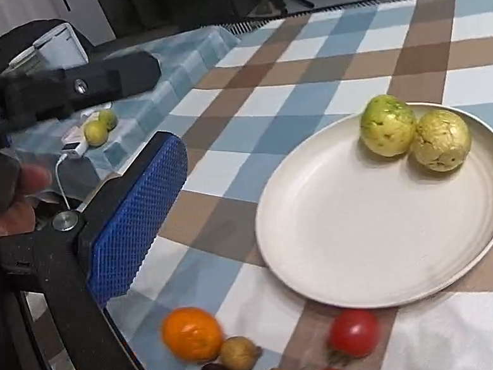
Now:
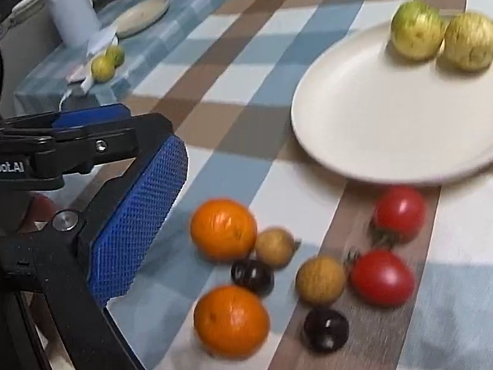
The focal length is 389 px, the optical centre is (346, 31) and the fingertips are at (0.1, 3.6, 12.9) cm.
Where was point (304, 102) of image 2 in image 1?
[270, 209]
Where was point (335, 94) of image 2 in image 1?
[300, 201]
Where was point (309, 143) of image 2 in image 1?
[271, 257]
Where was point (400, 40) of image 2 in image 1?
[369, 139]
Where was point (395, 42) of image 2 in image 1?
[365, 139]
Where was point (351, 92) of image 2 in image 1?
[316, 198]
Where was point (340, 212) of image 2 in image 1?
[301, 323]
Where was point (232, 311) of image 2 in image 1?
out of view
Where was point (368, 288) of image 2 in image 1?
out of view
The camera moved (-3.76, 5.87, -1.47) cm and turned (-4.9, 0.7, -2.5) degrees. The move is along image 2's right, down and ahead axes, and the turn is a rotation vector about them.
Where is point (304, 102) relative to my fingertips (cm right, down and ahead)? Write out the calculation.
In image 1: (270, 209)
Lens distortion: too large to triangulate
Depth ≈ 32.2 cm
Right of the camera = (x − centre x) × depth ÷ focal length = (304 − 346) × 32.2 ÷ 389 = -3.5 cm
Down from the camera = (y − centre y) × depth ÷ focal length = (102 − 31) × 32.2 ÷ 389 = 5.9 cm
From the fingertips = (right, down, depth) − fingertips = (-3.5, 5.9, 32.2) − (0.1, 3.6, 12.9) = (-3.6, 2.3, 19.3) cm
Between the fingers? no
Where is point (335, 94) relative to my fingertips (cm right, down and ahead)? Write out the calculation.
In image 1: (300, 201)
Lens distortion: too large to triangulate
Depth ≈ 34.3 cm
Right of the camera = (x − centre x) × depth ÷ focal length = (335 − 346) × 34.3 ÷ 389 = -1.0 cm
Down from the camera = (y − centre y) × depth ÷ focal length = (94 − 31) × 34.3 ÷ 389 = 5.6 cm
From the fingertips = (right, down, depth) − fingertips = (-1.0, 5.6, 34.3) − (0.1, 3.6, 12.9) = (-1.1, 2.0, 21.4) cm
Between the fingers? no
